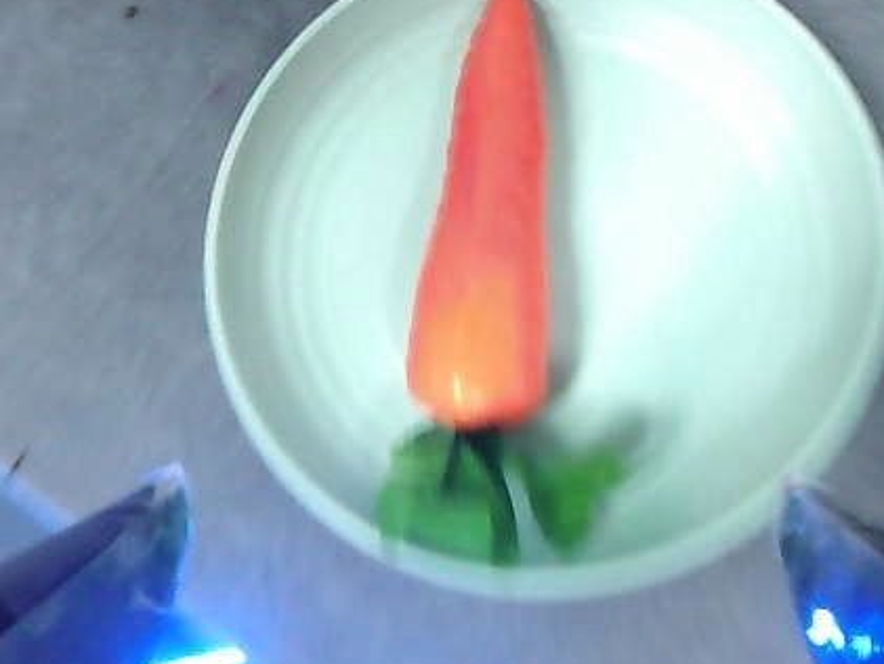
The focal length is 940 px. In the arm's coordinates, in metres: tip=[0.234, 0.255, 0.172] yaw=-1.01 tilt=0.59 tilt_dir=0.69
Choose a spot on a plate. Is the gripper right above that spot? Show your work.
Plate: at (725, 227)
Where the gripper would land: (526, 511)
Gap right in the picture ≈ 0.061 m
Gap up in the picture ≈ 0.084 m
Picture right, in the arm's axes = (cos(yaw), sin(yaw)) = (cos(-1.01), sin(-1.01)) = (0.532, -0.847)
Picture up, in the arm's axes = (-sin(yaw), cos(yaw)) = (0.847, 0.532)
Move = gap right × picture right + gap up × picture up = 0.061 × (0.532, -0.847) + 0.084 × (0.847, 0.532) = (0.104, -0.007) m
Goal = tip + move = (0.234, 0.255) + (0.104, -0.007) = (0.338, 0.248) m
Distance to move = √(0.104² + (-0.007)²) = 0.104 m
Lined up (within 0.02 m)? 0.104 ≥ 0.02, so no
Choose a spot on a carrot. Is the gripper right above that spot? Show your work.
Carrot: at (481, 301)
Where the gripper would land: (526, 511)
Gap right in the picture ≈ -0.010 m
Gap up in the picture ≈ 0.055 m
Picture right, in the arm's axes = (cos(yaw), sin(yaw)) = (cos(-1.01), sin(-1.01)) = (0.532, -0.847)
Picture up, in the arm's axes = (-sin(yaw), cos(yaw)) = (0.847, 0.532)
Move = gap right × picture right + gap up × picture up = -0.010 × (0.532, -0.847) + 0.055 × (0.847, 0.532) = (0.041, 0.038) m
Goal = tip + move = (0.234, 0.255) + (0.041, 0.038) = (0.275, 0.293) m
Distance to move = √(0.041² + 0.038²) = 0.056 m
Lined up (within 0.02 m)? 0.056 ≥ 0.02, so no
